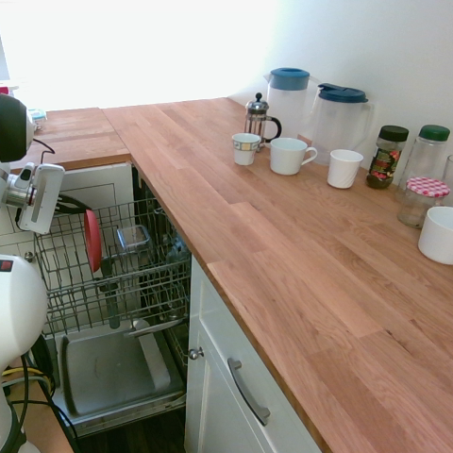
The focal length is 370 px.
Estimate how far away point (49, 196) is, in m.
1.026
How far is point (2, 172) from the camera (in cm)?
89.4
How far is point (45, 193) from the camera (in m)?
1.021
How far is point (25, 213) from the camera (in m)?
1.023
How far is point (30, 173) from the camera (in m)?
0.980
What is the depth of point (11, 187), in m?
0.971
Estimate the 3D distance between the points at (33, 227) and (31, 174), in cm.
15.6
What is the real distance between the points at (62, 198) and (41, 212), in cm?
6.9
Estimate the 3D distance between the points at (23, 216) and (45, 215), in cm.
6.0
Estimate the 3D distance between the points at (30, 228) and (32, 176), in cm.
15.2
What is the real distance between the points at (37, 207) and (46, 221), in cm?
4.7
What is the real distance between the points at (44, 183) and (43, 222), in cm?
11.2
